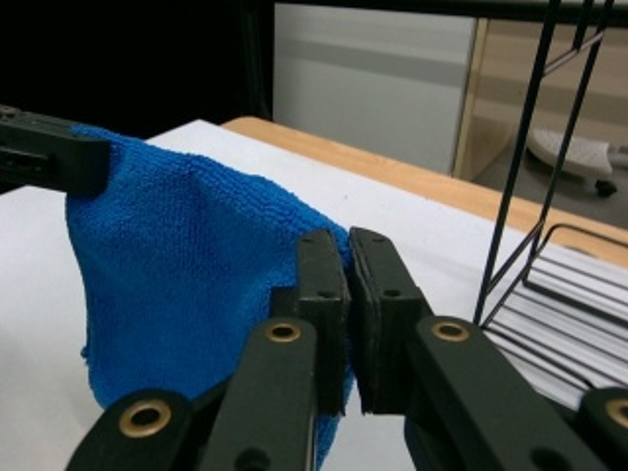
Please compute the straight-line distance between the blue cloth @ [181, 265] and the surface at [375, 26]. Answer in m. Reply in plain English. The straight-line distance between the blue cloth @ [181, 265] and the surface at [375, 26] is 1.567m.
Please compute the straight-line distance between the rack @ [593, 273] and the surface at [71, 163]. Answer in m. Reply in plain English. The straight-line distance between the rack @ [593, 273] and the surface at [71, 163] is 0.390m.
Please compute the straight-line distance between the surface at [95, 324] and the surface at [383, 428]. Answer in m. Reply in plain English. The straight-line distance between the surface at [95, 324] and the surface at [383, 428] is 0.173m.
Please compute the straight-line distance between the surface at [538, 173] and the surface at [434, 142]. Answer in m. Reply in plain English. The straight-line distance between the surface at [538, 173] and the surface at [434, 142] is 0.523m.
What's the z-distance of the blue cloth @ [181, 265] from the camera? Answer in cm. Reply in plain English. Seen from the camera, the blue cloth @ [181, 265] lies at a depth of 16.0cm.
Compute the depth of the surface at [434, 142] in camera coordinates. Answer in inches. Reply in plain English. The depth of the surface at [434, 142] is 62.2in.
